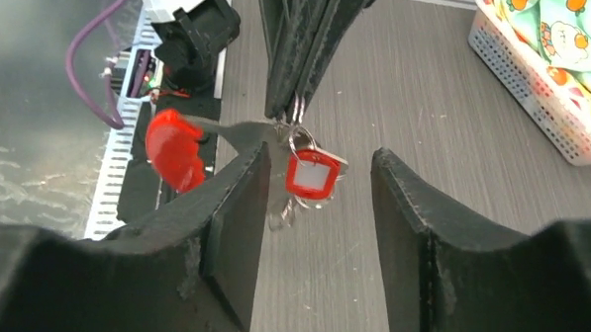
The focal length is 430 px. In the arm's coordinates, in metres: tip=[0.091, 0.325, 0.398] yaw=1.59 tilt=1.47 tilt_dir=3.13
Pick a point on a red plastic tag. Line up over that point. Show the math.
Red plastic tag: at (313, 169)
Where the gripper would land: (231, 314)
Error right in the picture ≈ 0.006 m
Error up in the picture ≈ 0.011 m
Picture right, in the arm's axes = (cos(yaw), sin(yaw)) = (cos(1.59), sin(1.59)) = (-0.019, 1.000)
Picture up, in the arm's axes = (-sin(yaw), cos(yaw)) = (-1.000, -0.019)
Move = error right * picture right + error up * picture up = 0.006 * (-0.019, 1.000) + 0.011 * (-1.000, -0.019) = (-0.011, 0.006) m
Goal = tip + move = (0.091, 0.325) + (-0.011, 0.006) = (0.080, 0.331) m
Distance to move = sqrt((-0.011)^2 + 0.006^2) = 0.013 m
Lined up to begin with (within 0.02 m)? 0.013 < 0.02, so yes
